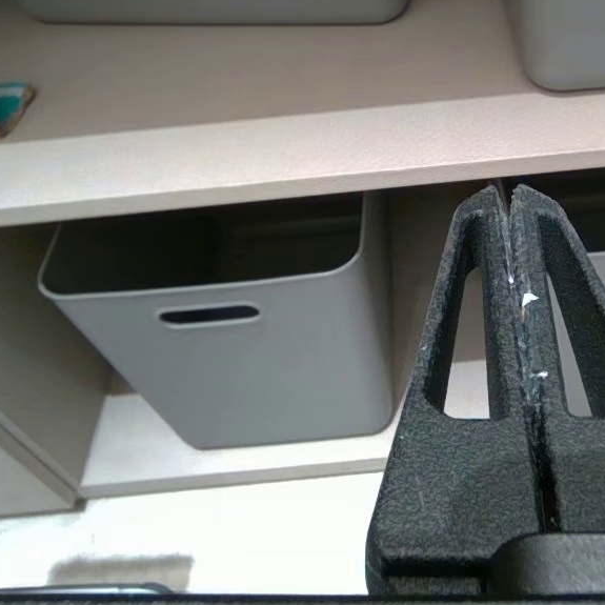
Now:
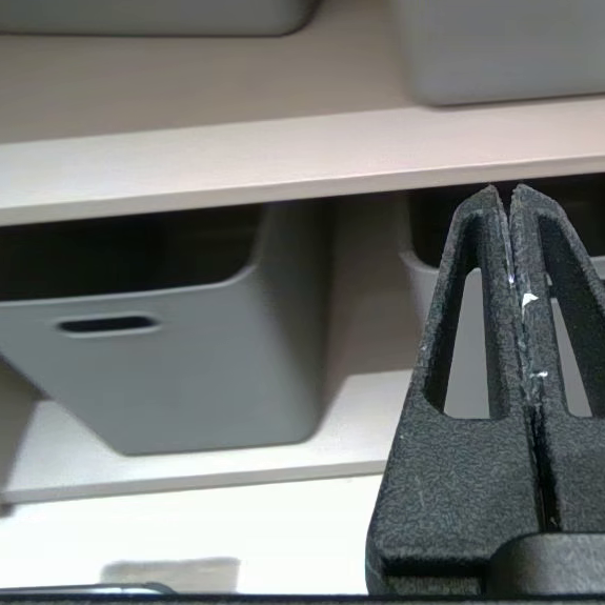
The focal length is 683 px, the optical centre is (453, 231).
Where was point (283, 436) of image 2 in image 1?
[360, 427]
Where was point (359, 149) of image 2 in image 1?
[480, 135]
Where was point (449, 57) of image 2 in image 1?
[575, 42]
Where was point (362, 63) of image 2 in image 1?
[467, 51]
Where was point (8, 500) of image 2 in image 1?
[83, 495]
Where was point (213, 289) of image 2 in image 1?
[318, 278]
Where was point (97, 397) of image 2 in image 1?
[182, 389]
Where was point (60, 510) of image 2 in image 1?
[133, 505]
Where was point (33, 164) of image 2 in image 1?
[150, 152]
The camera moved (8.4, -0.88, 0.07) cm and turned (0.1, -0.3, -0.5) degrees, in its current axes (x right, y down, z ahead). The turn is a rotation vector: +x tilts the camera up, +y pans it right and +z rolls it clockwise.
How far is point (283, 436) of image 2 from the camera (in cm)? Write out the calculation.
Match in image 1: (360, 427)
Lens distortion: small
Without the rotation = (360, 427) rotated by (-0.1, 0.3, 0.5) degrees = (362, 427)
Parallax in x = 362 − 283 = 79 px
Pixels from centre = 362 − 453 = -91 px
Depth = (focal length × move right − pixels from centre × move ahead) ÷ parallax = (683 × 8.4 − (-91) × 0.07) ÷ 79 = (5737.2 − (-6.37)) ÷ 79 = 5743.57 ÷ 79 = 72.7 cm
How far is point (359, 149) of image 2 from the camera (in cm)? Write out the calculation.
Match in image 1: (480, 135)
Lens distortion: small
Without the rotation = (480, 135) rotated by (-0.1, 0.3, 0.5) degrees = (484, 136)
Parallax in x = 484 − 359 = 125 px
Pixels from centre = 484 − 453 = 31 px
Depth = (focal length × move right − pixels from centre × move ahead) ÷ parallax = (683 × 8.4 − 31 × 0.07) ÷ 125 = (5737.2 − 2.17) ÷ 125 = 5735.03 ÷ 125 = 45.9 cm
